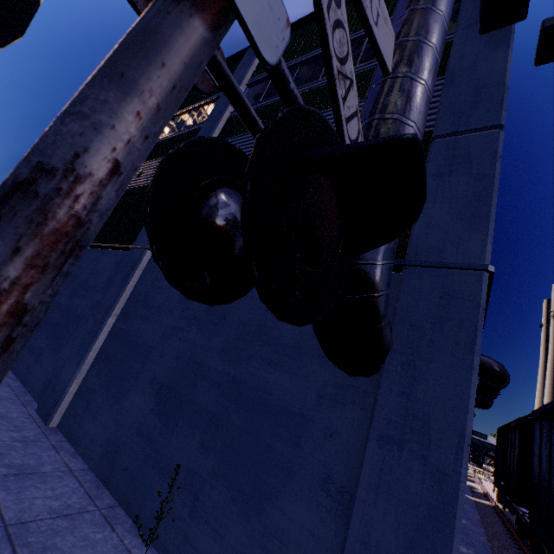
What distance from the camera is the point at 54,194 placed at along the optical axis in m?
0.53

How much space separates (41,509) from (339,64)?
253 inches

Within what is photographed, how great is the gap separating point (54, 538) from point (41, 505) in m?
0.75

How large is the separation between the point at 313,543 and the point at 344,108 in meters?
4.35

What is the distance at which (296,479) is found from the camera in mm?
3611

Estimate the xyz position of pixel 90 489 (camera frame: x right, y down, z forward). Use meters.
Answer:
(-3.31, 3.77, 4.91)

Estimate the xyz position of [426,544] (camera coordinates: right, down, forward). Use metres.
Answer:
(1.42, 2.53, 2.62)

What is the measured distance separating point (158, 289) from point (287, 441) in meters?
5.06

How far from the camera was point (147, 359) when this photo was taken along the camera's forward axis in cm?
618

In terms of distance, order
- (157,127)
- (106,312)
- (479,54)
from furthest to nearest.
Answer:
(106,312) → (479,54) → (157,127)

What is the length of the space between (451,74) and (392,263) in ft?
15.3

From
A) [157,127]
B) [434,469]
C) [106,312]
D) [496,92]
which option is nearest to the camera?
[157,127]

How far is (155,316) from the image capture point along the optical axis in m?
6.77

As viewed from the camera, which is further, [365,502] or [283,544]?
[283,544]

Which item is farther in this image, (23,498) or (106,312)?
(106,312)

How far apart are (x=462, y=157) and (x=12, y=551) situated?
26.1 feet

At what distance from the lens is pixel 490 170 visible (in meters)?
4.00

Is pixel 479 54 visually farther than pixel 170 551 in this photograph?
Yes

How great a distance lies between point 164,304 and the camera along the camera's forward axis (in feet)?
22.4

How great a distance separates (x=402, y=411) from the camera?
3199mm

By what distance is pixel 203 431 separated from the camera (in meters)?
4.63

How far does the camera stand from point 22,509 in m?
3.94

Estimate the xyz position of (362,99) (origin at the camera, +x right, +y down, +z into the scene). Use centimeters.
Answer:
(203, -421, 659)
